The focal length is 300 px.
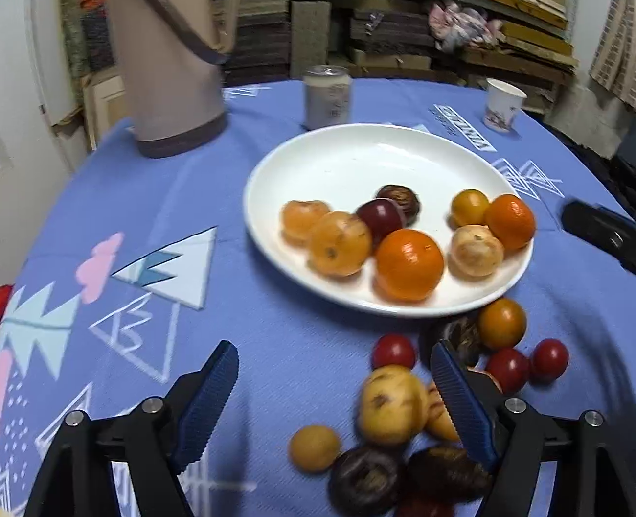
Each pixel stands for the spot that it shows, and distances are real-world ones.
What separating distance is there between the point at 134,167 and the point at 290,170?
0.257 m

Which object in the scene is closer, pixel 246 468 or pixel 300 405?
pixel 246 468

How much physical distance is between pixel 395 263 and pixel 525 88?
159.5 cm

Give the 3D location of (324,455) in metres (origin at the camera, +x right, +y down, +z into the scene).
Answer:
(0.002, 0.100, 0.130)

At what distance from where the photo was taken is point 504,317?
166 millimetres

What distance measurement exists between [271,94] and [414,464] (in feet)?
1.894

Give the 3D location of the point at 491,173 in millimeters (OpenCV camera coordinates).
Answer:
(185, -92, 275)

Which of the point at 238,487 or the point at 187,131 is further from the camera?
the point at 187,131

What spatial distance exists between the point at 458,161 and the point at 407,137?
0.067 meters

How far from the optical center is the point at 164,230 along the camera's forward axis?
27.5 centimetres

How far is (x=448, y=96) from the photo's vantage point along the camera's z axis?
52.7 cm

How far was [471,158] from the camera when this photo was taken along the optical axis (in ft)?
0.962

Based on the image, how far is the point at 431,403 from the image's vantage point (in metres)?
0.141

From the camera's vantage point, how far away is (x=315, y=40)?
1083 millimetres

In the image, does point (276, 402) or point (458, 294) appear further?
point (458, 294)

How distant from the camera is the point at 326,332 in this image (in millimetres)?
201

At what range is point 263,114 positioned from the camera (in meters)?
0.447
